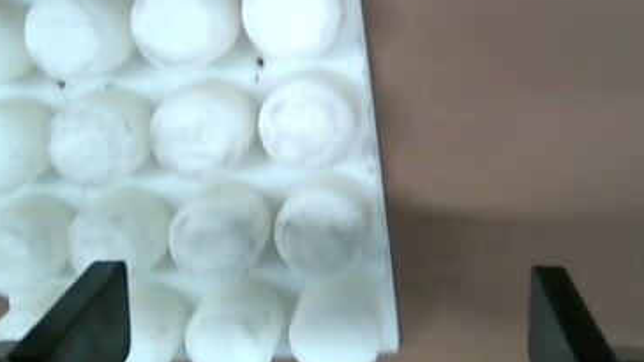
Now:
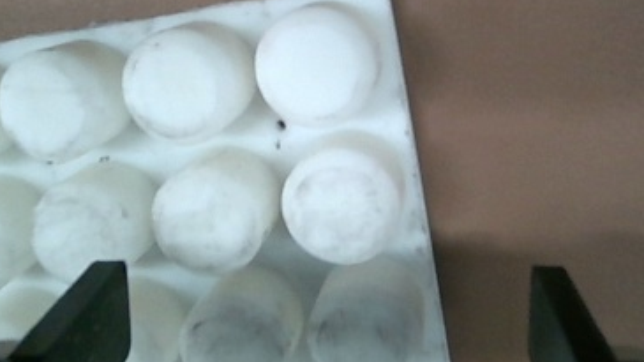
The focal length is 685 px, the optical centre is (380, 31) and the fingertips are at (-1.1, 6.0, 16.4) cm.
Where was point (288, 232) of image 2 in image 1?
[262, 146]
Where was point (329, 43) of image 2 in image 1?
out of view
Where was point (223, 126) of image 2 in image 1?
[213, 58]
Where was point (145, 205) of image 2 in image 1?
[144, 123]
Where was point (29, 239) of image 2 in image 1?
[45, 146]
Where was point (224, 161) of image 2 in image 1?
[212, 88]
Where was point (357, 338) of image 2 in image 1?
[315, 235]
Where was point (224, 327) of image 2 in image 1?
[207, 223]
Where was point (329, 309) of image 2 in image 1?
[293, 210]
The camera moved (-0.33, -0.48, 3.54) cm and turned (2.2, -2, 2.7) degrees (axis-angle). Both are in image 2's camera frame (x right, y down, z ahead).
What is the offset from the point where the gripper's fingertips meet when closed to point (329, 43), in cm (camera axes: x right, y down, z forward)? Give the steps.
Match in image 1: out of view, so can't triangulate
Depth by eye ≈ 14.7 cm
Right of the camera = (x - centre x) * depth / focal length = (329 - 380) * 14.7 / 685 = -1.1 cm
Down from the camera = (y - centre y) * depth / focal length = (43 - 31) * 14.7 / 685 = 0.3 cm
From the fingertips = (right, down, depth) - fingertips = (-1.1, 0.3, 14.7) - (-1.1, 6.0, 16.4) = (0.0, -5.7, -1.7) cm
Would closing now pinch that exact spot? no
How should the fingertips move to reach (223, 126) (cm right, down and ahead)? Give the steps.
Match in image 1: (213, 58)
Lens distortion: small
Without the rotation = (213, 58) rotated by (-2.2, 2, -2.7) degrees = (240, 91)
Shift in y = 91 - 126 = -35 px
Pixels from centre = 91 - 31 = 60 px
Depth = (focal length * move down - pixels from centre * move ahead) / shift = (685 * (-0.48) - 60 * 3.54) / (-35) = (-328.8 - 212.4) / (-35) = -541.2 / (-35) = 15.5 cm
Right of the camera = (x - centre x) * depth / focal length = (223 - 380) * 15.5 / 685 = -3.6 cm
Down from the camera = (y - centre y) * depth / focal length = (126 - 31) * 15.5 / 685 = 2.1 cm
From the fingertips = (right, down, depth) - fingertips = (-3.6, 2.1, 15.5) - (-1.1, 6.0, 16.4) = (-2.5, -3.9, -0.9) cm
Would closing now pinch that exact spot? no
